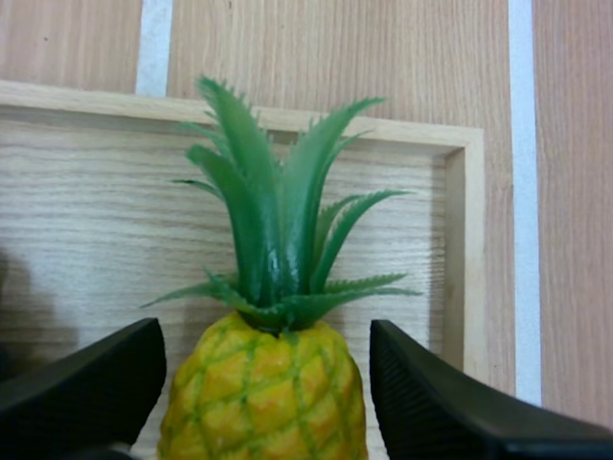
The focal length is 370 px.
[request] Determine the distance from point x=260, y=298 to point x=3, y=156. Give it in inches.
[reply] 4.5 inches
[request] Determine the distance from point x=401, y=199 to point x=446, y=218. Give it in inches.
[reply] 0.8 inches
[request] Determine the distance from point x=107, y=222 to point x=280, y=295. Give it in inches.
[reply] 3.2 inches
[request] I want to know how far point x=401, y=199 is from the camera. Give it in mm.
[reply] 151 millimeters
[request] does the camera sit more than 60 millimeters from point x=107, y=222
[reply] Yes
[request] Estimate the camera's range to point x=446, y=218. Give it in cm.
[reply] 15.0 centimeters
